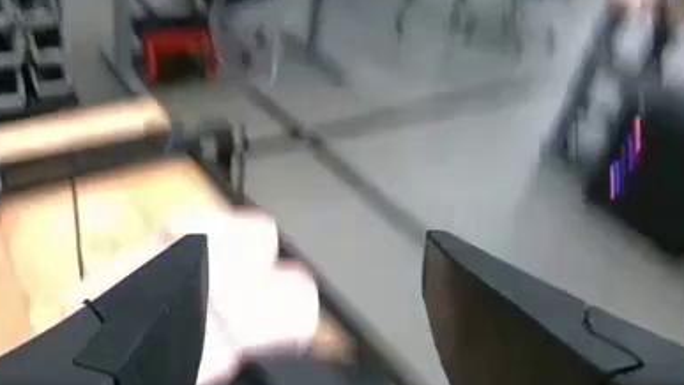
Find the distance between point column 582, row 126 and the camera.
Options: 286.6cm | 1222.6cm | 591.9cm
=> 286.6cm
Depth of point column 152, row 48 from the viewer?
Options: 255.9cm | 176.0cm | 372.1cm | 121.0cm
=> 255.9cm
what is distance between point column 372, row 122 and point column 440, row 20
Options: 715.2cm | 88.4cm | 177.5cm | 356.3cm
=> 177.5cm
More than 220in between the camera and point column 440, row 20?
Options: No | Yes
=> No
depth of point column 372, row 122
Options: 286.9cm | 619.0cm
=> 286.9cm
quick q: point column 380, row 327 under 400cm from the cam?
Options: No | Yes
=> Yes
